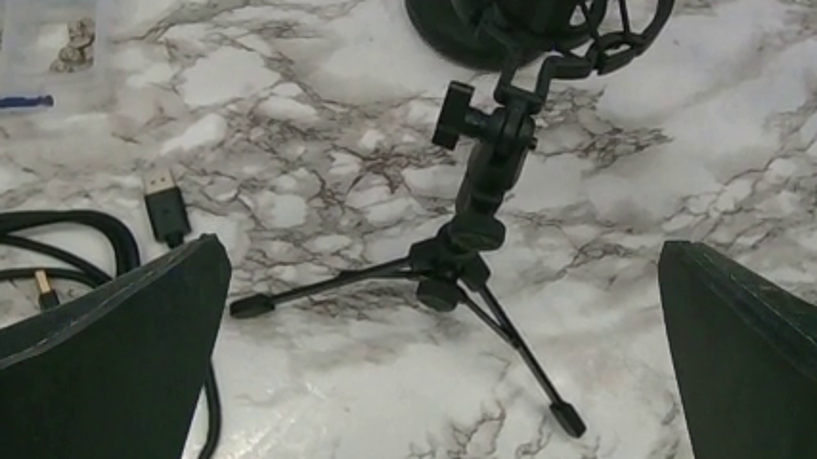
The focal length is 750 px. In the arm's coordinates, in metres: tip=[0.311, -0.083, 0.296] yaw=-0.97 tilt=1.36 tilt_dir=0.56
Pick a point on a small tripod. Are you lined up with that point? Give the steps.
Small tripod: pixel (446, 264)
Going straight down, the gripper lands at: (363, 447)
Error right in the picture ~ 0.031 m
Error up in the picture ~ 0.077 m
Picture right, in the arm's axes = (cos(yaw), sin(yaw)) = (cos(-0.97), sin(-0.97)) = (0.565, -0.825)
Picture up, in the arm's axes = (-sin(yaw), cos(yaw)) = (0.825, 0.565)
Move = error right * picture right + error up * picture up = 0.031 * (0.565, -0.825) + 0.077 * (0.825, 0.565) = (0.081, 0.018) m
Target = tip + move = (0.311, -0.083) + (0.081, 0.018) = (0.392, -0.065) m
Distance to move = sqrt(0.081**2 + 0.018**2) = 0.083 m
Lined up (within 0.02 m)? 0.083 >= 0.02, so no
